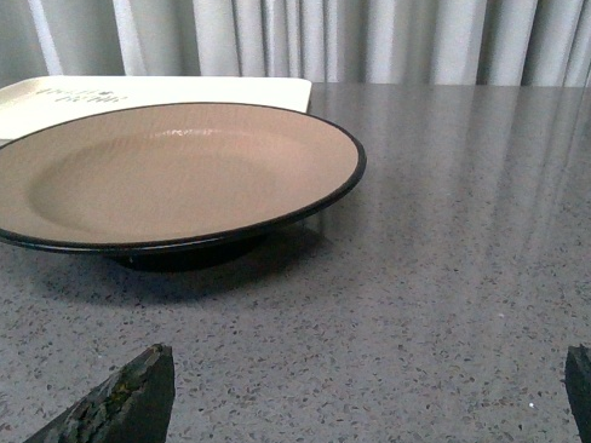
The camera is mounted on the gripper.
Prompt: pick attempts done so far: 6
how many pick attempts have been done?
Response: 6 attempts

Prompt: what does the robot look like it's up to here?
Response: It's probably about to pick up or move the plate on the speckled counter, though its gripper is still empty.

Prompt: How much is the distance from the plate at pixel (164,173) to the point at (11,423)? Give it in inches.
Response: The distance is about 7.7 in.

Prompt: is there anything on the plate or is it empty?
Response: it's empty

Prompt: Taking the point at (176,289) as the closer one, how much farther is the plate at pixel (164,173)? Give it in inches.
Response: The plate at pixel (164,173) is 3.5 in farther back.

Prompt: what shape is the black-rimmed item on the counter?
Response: round, shallow dish

